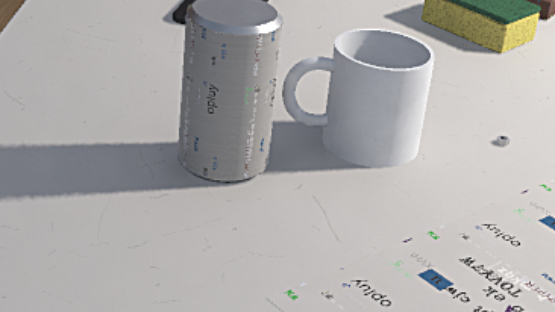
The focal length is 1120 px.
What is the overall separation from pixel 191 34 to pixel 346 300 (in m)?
0.212

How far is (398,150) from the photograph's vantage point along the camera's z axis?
0.855 metres

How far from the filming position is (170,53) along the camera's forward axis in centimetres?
100.1

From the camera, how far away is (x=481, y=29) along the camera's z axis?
1.088 meters

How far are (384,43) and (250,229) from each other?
212 mm

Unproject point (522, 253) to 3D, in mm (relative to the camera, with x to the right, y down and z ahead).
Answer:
(171, 69, 768)

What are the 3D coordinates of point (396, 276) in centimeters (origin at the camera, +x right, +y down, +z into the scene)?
(7.8, 7.9, 73.1)

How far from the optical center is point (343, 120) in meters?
0.850

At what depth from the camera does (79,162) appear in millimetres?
822

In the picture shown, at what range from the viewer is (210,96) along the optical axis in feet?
2.560

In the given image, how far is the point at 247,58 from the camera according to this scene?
0.766 metres

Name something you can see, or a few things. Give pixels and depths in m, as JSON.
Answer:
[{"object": "mug", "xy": [369, 96], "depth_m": 0.830}, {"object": "can", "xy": [228, 87], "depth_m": 0.774}, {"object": "sponge", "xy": [481, 14], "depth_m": 1.083}]

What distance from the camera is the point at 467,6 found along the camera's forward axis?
109.1cm
